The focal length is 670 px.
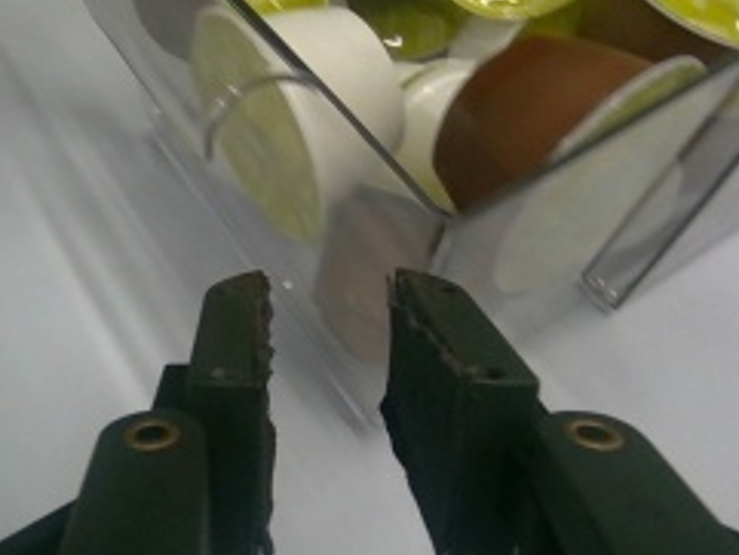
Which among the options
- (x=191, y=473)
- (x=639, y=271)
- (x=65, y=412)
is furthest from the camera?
(x=639, y=271)

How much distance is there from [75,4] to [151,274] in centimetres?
14.8

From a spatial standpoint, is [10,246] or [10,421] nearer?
[10,421]

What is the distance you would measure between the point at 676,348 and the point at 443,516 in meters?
0.152

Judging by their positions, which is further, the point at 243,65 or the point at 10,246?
the point at 10,246

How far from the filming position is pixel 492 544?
0.078 m

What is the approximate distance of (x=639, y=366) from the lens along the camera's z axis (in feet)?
0.666

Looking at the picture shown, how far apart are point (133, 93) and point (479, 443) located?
0.220 m

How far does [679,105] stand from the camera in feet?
0.349

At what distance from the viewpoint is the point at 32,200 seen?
217mm

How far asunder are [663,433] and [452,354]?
137 millimetres

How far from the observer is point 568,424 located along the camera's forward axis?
0.075 metres

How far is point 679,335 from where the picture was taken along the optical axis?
0.210m

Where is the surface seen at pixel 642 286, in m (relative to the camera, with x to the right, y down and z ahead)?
(0.082, 0.003, 0.218)

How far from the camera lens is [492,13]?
6.95 inches

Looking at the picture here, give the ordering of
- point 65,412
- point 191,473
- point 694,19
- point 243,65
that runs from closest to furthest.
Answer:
point 191,473 → point 243,65 → point 694,19 → point 65,412

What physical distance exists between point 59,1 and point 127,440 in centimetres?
27.4

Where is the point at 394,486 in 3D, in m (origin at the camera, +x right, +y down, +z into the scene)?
(0.006, 0.055, 0.177)

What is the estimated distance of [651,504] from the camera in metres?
0.063

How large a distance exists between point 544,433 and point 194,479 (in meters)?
0.036

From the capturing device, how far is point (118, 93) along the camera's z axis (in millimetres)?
247

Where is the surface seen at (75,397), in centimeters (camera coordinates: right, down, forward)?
(-8.4, 3.4, 18.1)

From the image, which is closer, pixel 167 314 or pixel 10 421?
pixel 10 421
